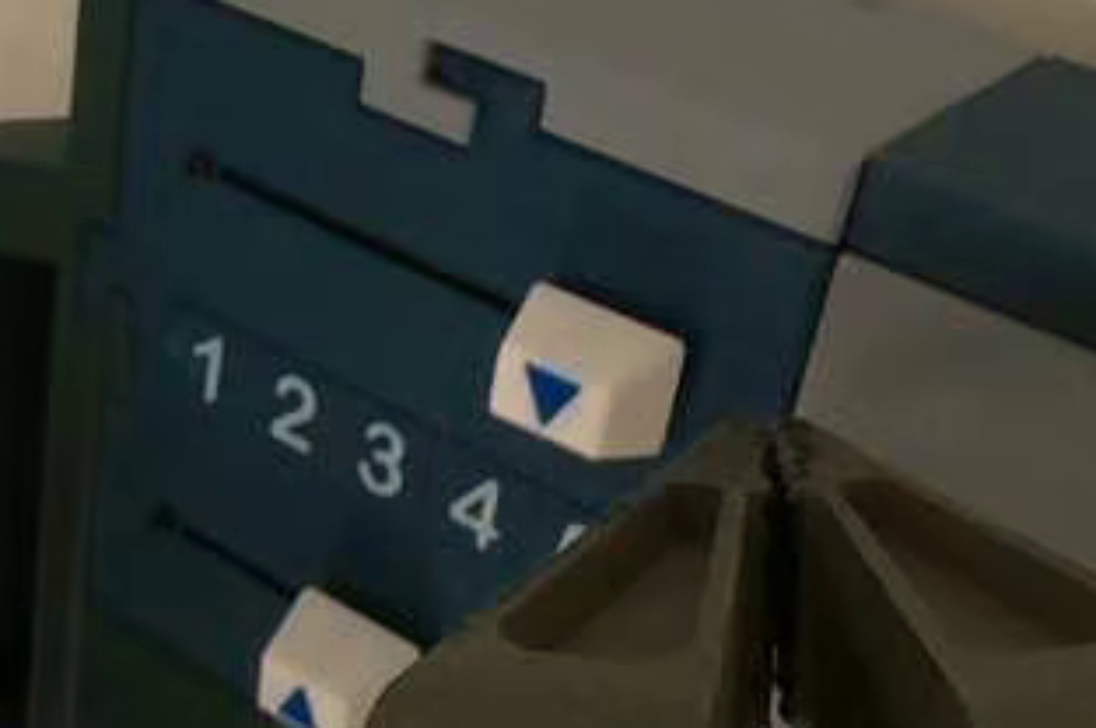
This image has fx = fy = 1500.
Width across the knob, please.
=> ~2.0 cm
